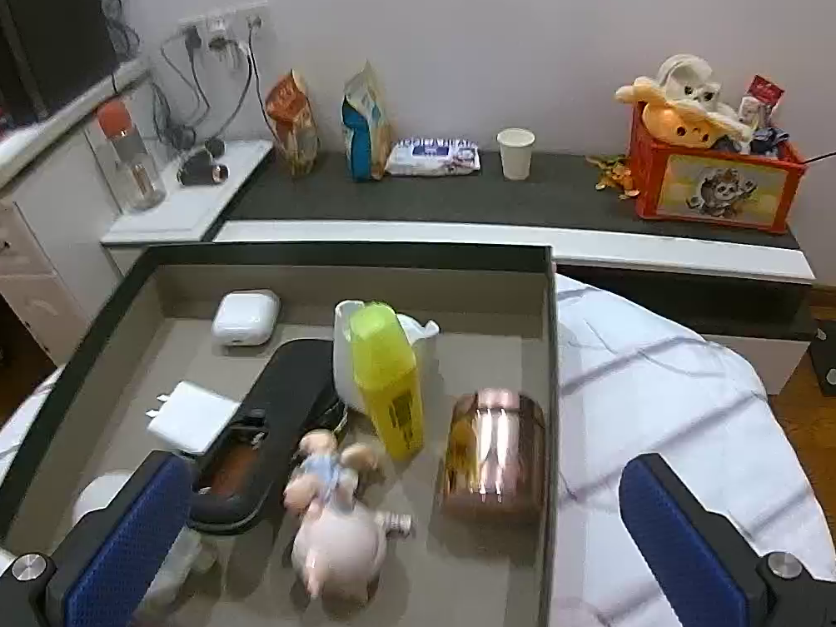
Q1. In this picture, how far from the camera is the copper cylinder seen at (x=492, y=472)? Reply in plain English.
A1. Close to 207 millimetres.

Q2. In this image, is the copper cylinder seen at (x=492, y=472) narrower than 32 millimetres? Yes or no?
A2. No.

Q3. Report the depth value at the tray seen at (x=455, y=615). Reply in plain English.
A3. 203 millimetres, roughly.

